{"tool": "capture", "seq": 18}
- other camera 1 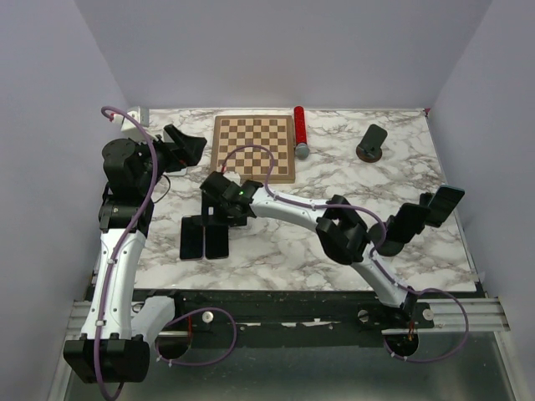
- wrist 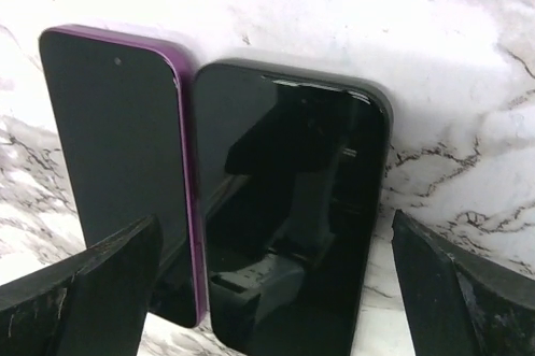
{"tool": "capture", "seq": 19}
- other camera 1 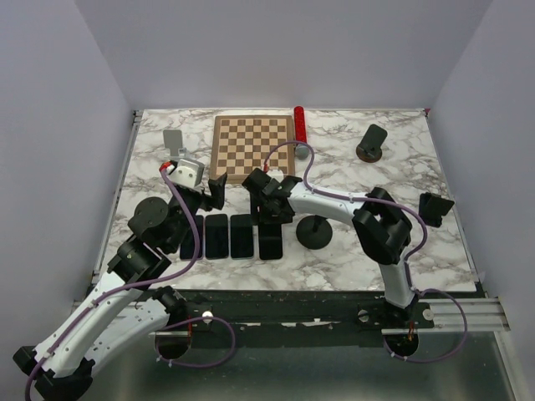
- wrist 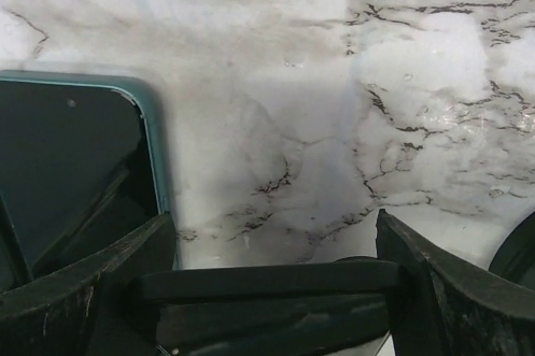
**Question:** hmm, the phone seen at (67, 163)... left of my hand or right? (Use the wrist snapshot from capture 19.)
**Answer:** left

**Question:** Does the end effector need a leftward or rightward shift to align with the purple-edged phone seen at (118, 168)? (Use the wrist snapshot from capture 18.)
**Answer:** left

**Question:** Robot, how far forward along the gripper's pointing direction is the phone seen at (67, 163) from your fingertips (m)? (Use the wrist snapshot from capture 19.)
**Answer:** 0.026 m

